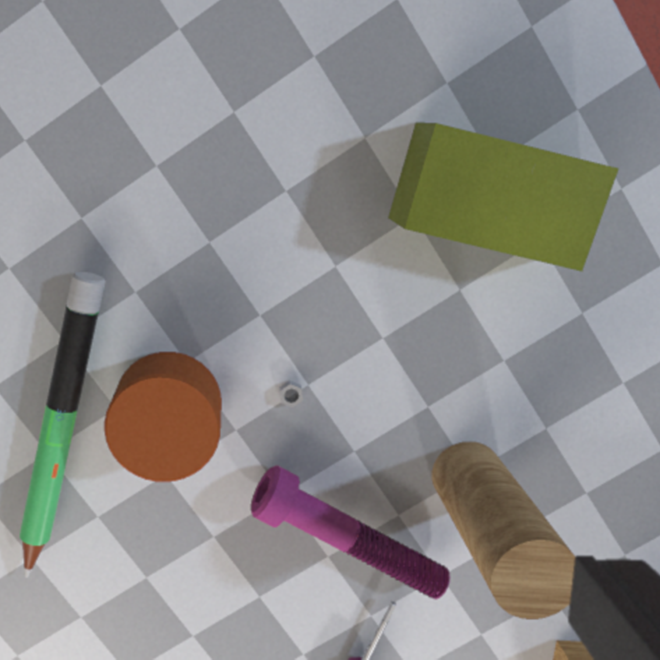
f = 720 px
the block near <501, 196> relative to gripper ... 5 inches to the right, 1 inch up, 8 inches forward
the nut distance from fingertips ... 10 inches
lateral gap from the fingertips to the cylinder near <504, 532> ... 4 inches to the right
